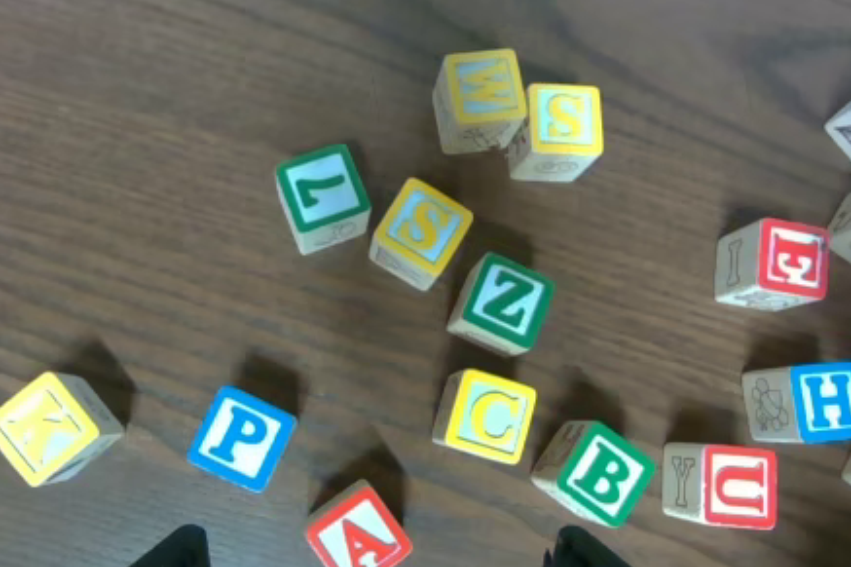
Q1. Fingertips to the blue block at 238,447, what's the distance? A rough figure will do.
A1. 6 inches.

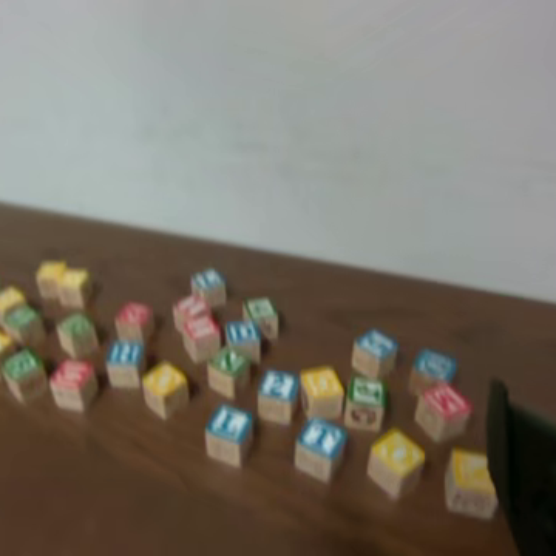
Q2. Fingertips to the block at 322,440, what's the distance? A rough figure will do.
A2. 12 inches.

